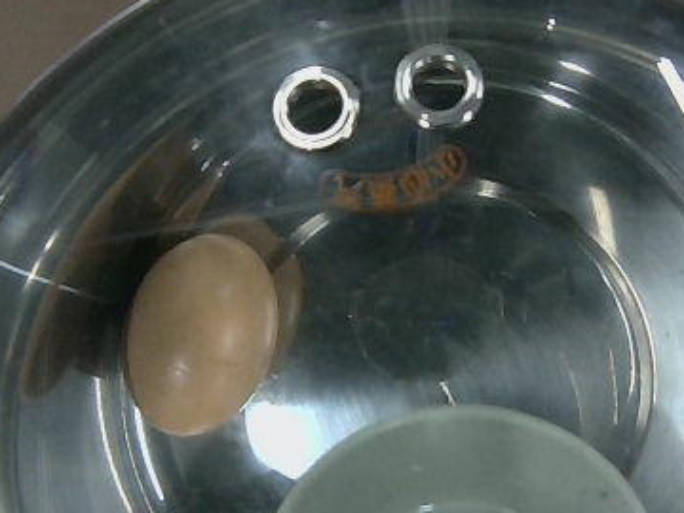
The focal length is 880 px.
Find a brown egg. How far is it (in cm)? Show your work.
Position in the image: (202, 333)
Endpoints: (202, 234), (202, 434)
Size in pixels = 434 - 234 = 200 px
True size ≈ 5.6 cm
Distance from the camera = focal length * true size / size in pixels = 880 * 5.6 / 200 = 24.6 cm
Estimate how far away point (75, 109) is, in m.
0.183
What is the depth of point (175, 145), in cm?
20.7
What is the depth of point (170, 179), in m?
0.217
